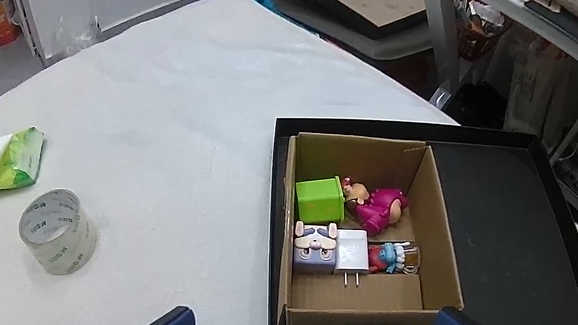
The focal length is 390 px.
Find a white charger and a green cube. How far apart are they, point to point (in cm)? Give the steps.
White charger: at (352, 247), depth ≈ 41.3 cm
Green cube: at (319, 197), depth ≈ 41.4 cm
Gap in the image plane ≈ 6.3 cm
Depth gap = 41.4 − 41.3 = 0.1 cm
Total distance = √(gap in the image plane² + depth gap²) = √(6.3² + 0.1²) = 6.3 cm
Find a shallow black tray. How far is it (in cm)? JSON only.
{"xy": [524, 271], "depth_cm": 44.7}
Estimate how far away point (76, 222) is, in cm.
36.9
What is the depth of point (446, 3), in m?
0.582
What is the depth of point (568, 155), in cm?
76.9
